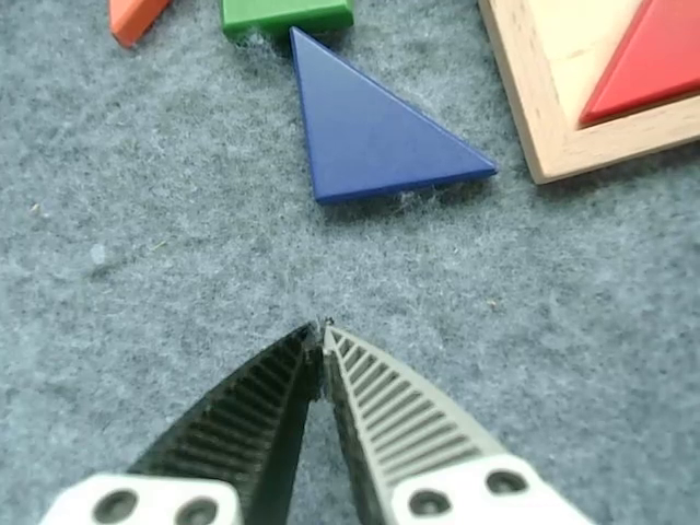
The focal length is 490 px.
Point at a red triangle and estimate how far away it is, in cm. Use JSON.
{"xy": [654, 62], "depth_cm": 12.1}
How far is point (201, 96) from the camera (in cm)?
14.1
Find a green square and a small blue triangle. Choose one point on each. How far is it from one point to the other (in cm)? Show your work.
Green square: pixel (273, 16), depth ≈ 13.0 cm
Small blue triangle: pixel (370, 144), depth ≈ 12.6 cm
Gap in the image plane ≈ 4.3 cm
Depth gap = 13.0 - 12.6 = 0.4 cm
Total distance = sqrt(gap in the image plane^2 + depth gap^2) = sqrt(4.3^2 + 0.4^2) = 4.3 cm
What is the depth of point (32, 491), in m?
0.140
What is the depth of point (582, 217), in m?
0.130
